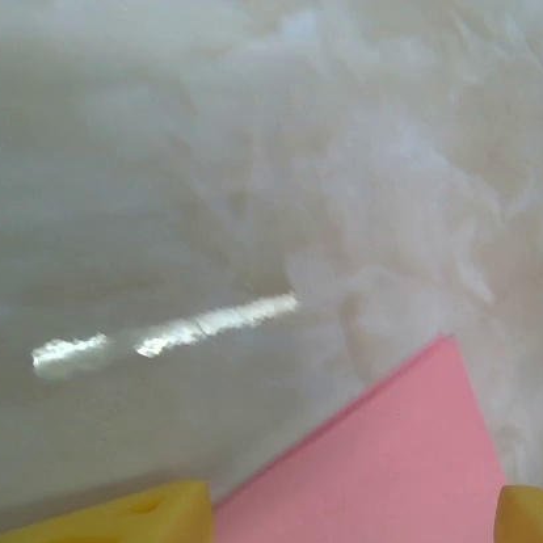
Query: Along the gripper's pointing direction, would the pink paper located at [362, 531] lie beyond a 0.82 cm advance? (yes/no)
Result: yes
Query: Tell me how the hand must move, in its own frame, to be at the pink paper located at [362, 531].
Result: right by 0.2 cm, down by 2.7 cm, forward by 1.8 cm
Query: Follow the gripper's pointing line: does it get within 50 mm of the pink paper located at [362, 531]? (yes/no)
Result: yes
